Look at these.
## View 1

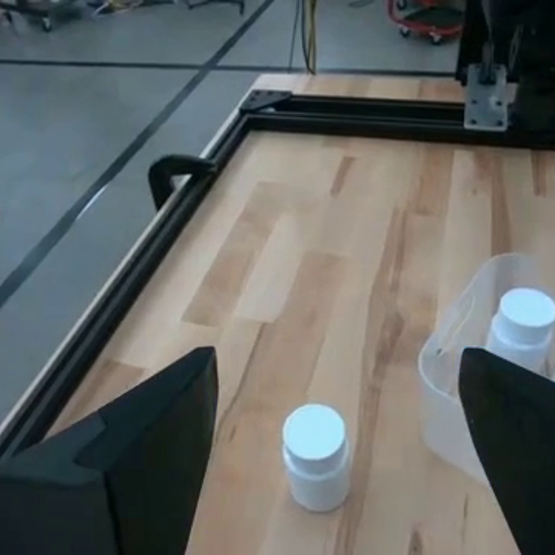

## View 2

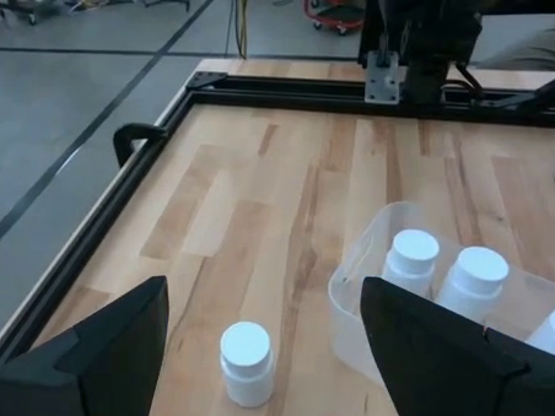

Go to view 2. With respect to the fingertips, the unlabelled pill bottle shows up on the right side of the frame.
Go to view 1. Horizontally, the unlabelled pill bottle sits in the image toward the right.
